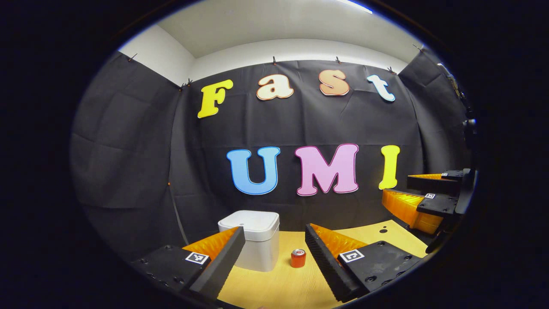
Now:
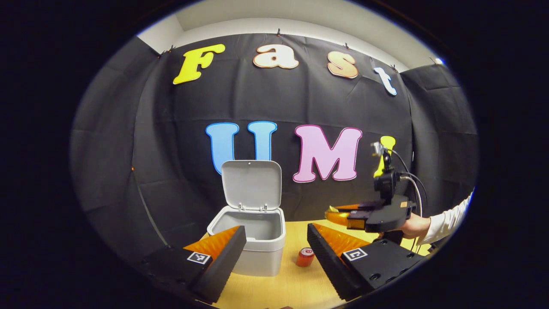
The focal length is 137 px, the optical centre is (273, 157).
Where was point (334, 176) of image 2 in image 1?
[335, 189]
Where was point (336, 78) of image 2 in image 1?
[328, 98]
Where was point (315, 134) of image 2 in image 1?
[312, 154]
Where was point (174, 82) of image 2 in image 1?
[198, 116]
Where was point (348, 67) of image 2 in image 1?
[339, 84]
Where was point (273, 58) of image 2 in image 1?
[272, 90]
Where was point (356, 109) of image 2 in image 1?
[350, 125]
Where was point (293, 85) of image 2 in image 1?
[290, 112]
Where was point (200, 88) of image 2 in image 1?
[219, 121]
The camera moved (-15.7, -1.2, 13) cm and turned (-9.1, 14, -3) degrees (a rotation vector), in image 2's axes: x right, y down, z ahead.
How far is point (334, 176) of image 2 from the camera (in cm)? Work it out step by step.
Match in image 1: (335, 189)
Lens distortion: too large to triangulate
Depth ≈ 66.3 cm
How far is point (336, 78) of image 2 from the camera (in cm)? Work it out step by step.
Match in image 1: (328, 98)
Lens distortion: too large to triangulate
Depth ≈ 55.9 cm
